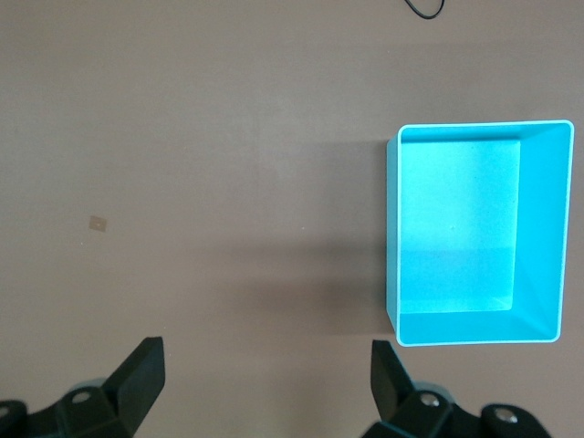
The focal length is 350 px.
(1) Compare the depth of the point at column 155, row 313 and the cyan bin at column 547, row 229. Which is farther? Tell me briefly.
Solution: The point at column 155, row 313 is deeper.
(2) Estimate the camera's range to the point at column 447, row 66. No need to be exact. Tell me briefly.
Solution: It's about 57 cm away.
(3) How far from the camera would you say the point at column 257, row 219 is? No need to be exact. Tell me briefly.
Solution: The depth is 60 cm.
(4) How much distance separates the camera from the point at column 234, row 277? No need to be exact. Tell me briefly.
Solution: It's roughly 61 cm from the lens.
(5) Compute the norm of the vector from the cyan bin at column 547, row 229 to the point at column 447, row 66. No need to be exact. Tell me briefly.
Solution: The distance is about 30 cm.
